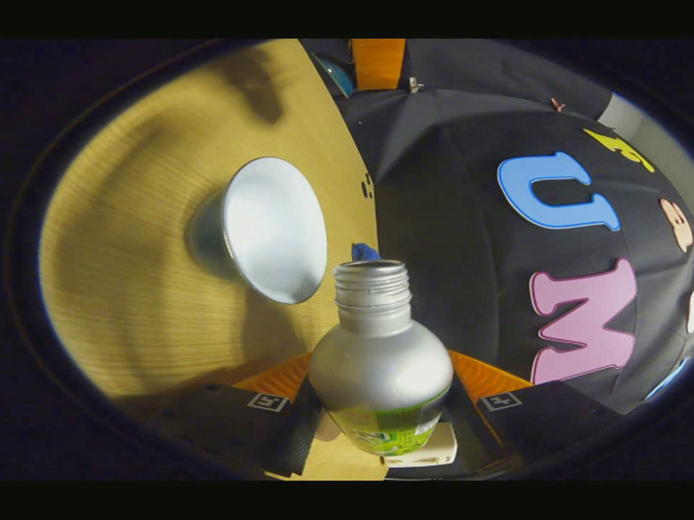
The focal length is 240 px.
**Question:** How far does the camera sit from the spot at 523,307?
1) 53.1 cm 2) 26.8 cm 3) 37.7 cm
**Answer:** 3) 37.7 cm

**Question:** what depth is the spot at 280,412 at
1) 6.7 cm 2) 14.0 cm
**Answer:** 1) 6.7 cm

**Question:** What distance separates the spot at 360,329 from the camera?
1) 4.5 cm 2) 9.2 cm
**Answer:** 2) 9.2 cm

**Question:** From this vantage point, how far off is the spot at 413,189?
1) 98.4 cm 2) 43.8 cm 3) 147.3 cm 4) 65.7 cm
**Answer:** 4) 65.7 cm

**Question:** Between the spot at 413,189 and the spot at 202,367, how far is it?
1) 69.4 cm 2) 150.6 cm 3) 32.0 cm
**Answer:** 1) 69.4 cm

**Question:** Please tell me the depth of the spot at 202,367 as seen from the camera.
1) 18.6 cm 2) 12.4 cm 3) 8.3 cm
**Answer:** 3) 8.3 cm

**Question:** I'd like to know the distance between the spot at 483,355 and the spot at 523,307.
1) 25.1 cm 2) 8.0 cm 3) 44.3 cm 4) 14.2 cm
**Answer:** 4) 14.2 cm

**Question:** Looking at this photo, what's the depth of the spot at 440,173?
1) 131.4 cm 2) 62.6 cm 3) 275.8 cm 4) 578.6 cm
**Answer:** 2) 62.6 cm

